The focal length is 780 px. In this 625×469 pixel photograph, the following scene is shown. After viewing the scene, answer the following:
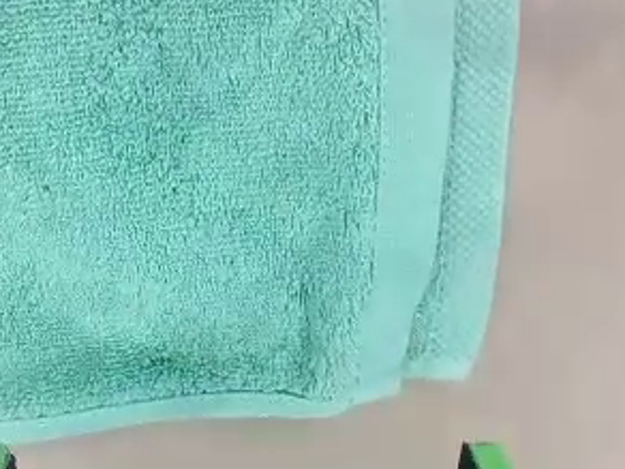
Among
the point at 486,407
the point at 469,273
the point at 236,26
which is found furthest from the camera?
the point at 486,407

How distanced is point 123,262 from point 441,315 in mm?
92

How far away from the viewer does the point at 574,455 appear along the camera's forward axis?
10.01 inches

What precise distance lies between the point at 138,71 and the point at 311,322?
8.4 cm

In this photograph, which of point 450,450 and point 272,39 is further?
point 450,450

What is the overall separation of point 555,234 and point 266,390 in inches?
3.77

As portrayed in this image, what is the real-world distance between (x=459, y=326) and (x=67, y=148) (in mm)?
122

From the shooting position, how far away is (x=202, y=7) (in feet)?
0.597

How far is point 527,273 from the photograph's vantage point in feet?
0.732

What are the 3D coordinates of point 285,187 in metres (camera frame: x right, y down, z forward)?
(-0.007, -0.012, 0.203)

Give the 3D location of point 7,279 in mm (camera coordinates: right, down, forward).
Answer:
(-84, 12, 203)

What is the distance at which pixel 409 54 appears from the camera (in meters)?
0.193

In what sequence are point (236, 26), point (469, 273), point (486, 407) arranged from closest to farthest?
point (236, 26) < point (469, 273) < point (486, 407)

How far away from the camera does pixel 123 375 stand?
21.6 centimetres

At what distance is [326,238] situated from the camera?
209 mm

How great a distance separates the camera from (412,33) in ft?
0.626

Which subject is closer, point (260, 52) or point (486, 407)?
point (260, 52)

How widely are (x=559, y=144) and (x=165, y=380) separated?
130 millimetres

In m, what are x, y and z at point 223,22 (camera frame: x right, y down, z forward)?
(-0.021, -0.052, 0.184)

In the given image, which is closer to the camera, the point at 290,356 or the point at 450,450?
the point at 290,356

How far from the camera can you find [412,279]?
0.713ft

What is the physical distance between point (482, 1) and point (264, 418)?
13.5 centimetres

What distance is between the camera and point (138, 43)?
183 millimetres
